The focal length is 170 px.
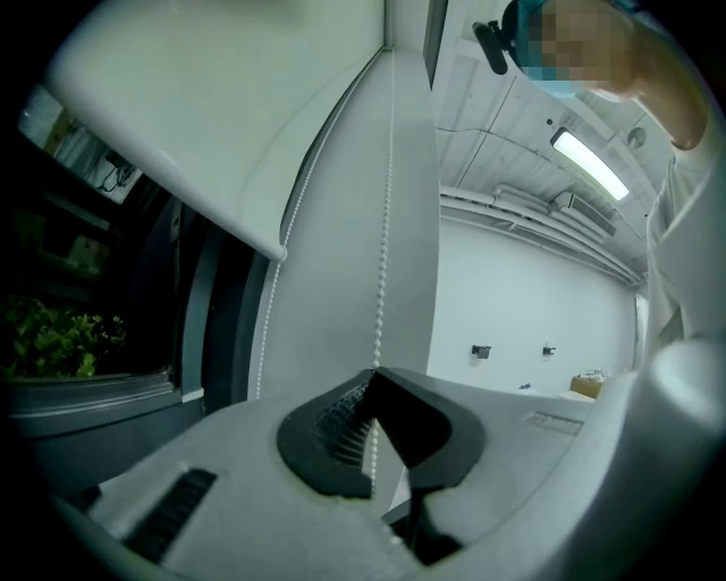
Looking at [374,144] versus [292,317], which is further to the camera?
[374,144]

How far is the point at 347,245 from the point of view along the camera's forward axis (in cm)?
22.4

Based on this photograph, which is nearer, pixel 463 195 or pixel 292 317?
pixel 292 317

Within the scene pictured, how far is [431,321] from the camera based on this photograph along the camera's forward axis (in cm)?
20.0

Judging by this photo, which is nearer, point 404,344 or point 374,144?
point 404,344

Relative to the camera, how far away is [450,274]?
5.478ft

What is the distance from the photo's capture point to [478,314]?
5.203 feet

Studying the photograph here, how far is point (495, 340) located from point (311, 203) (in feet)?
6.720

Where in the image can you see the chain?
[385, 226]

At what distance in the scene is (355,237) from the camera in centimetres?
22.6

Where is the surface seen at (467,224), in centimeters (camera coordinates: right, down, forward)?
(117.2, -75.5, 174.1)

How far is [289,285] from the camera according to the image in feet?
0.713

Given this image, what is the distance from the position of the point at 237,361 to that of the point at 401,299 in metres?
0.218

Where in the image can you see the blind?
[226,102]

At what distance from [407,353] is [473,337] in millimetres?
1763

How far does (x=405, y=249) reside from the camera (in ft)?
0.719

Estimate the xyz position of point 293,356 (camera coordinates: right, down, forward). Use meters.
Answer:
(-0.093, 0.086, 0.199)

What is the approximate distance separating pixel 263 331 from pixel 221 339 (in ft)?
0.180

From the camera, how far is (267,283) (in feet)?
0.706
